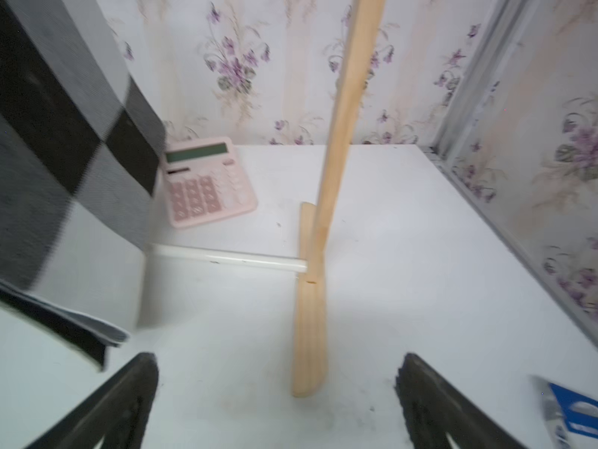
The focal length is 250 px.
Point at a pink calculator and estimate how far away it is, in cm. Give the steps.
Location: (210, 192)
Edge pixels: (164, 188), (244, 172)
Size in pixels = sqrt((244 - 164)^2 + (188 - 172)^2) = 82 px
Real size: about 12.1 cm
Depth = focal length * real size / size in pixels = 250 * 12.1 / 82 = 36.9 cm
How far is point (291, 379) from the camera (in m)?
0.217
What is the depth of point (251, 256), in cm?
28.7
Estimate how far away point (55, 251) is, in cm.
14.4
